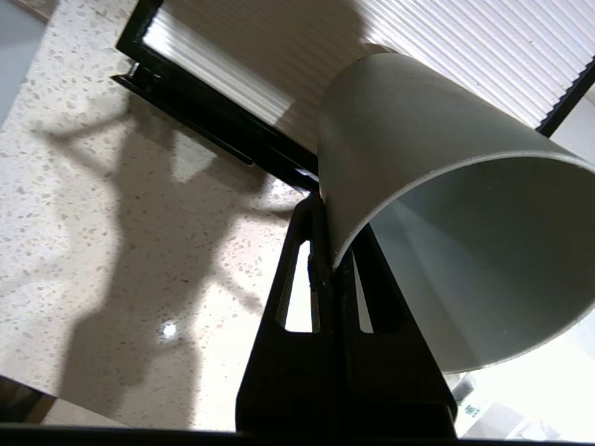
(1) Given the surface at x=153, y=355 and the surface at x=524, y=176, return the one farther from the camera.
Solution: The surface at x=153, y=355
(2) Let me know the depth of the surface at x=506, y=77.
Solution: 212 millimetres
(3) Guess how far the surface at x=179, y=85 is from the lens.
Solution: 197 millimetres
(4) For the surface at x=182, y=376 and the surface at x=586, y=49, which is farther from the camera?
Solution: The surface at x=182, y=376
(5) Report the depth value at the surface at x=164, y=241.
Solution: 292 millimetres
